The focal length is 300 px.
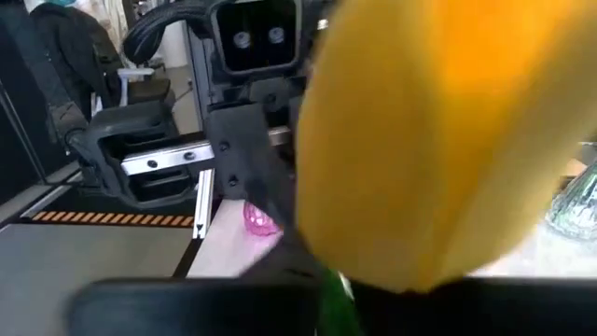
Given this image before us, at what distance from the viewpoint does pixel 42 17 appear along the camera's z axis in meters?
1.740

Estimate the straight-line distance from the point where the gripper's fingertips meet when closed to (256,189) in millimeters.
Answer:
66

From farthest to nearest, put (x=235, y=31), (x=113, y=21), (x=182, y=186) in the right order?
(x=113, y=21)
(x=182, y=186)
(x=235, y=31)

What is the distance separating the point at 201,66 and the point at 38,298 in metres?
1.295

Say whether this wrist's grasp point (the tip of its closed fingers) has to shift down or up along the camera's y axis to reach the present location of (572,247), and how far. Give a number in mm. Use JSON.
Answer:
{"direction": "down", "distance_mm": 101}

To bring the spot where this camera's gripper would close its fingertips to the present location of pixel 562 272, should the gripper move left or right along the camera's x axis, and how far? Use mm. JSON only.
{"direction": "right", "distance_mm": 340}

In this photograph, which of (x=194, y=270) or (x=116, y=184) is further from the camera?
(x=194, y=270)

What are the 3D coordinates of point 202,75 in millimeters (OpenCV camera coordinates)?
(-143, -137, 461)

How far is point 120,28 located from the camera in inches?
105.03

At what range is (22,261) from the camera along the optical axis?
1.352 metres

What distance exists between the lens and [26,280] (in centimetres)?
124.9

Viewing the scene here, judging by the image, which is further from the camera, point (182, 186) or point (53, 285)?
point (53, 285)

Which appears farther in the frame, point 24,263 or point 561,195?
point 24,263

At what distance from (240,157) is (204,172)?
0.031 m

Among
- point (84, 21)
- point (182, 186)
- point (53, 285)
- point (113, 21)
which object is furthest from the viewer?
point (113, 21)

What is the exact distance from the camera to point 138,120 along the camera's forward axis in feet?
0.547

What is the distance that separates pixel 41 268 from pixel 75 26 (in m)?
1.364

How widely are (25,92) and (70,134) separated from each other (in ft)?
6.668

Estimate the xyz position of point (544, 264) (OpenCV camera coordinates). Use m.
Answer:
(0.338, 0.135, 0.411)

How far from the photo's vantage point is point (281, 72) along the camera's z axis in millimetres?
175

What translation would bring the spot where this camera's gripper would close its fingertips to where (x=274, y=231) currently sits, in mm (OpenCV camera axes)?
(-46, 84, 366)

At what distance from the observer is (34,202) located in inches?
70.25

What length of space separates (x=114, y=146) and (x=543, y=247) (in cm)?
55.1

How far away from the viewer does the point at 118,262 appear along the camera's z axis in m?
1.323

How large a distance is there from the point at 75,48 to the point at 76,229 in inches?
42.12

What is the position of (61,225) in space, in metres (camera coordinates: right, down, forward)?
(-1.230, 0.313, 1.569)

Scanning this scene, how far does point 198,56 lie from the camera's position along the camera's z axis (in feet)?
1.473
